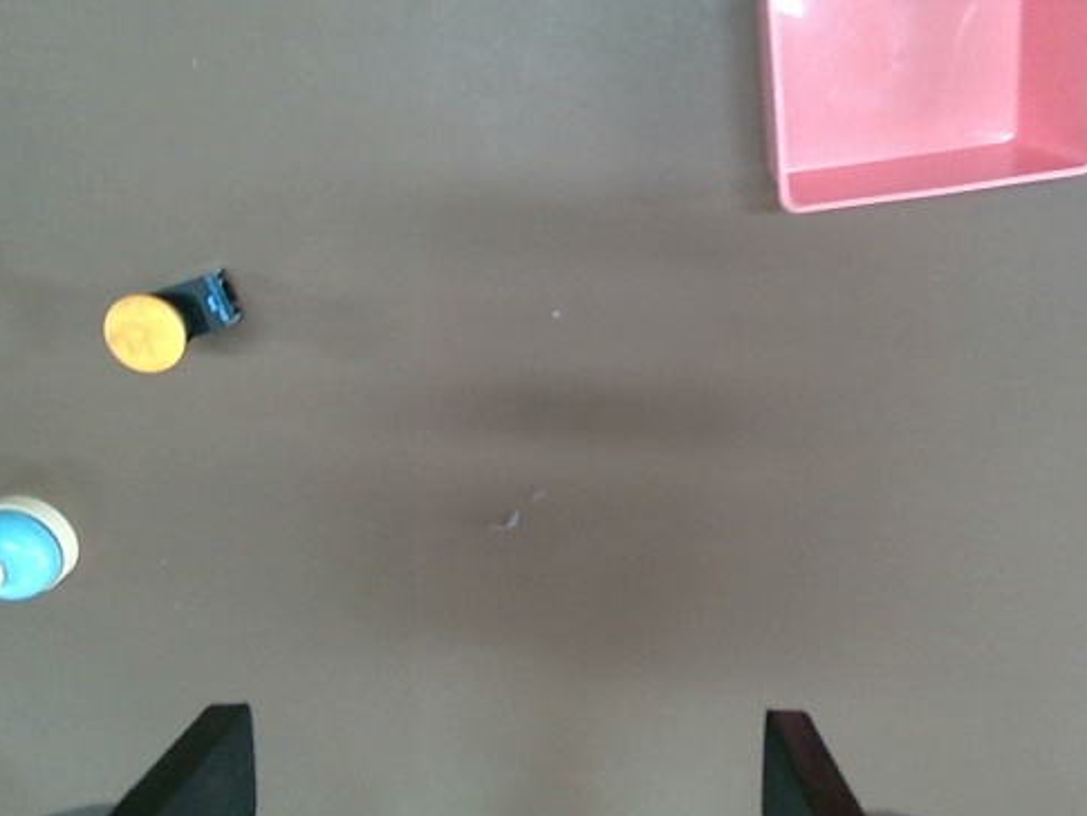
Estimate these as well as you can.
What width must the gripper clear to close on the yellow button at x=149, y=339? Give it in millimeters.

39 mm.

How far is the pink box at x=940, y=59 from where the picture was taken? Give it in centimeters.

44 cm.

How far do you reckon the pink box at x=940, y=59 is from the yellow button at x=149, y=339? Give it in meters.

0.42 m.

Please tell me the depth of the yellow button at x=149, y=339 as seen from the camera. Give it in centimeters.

42 cm.

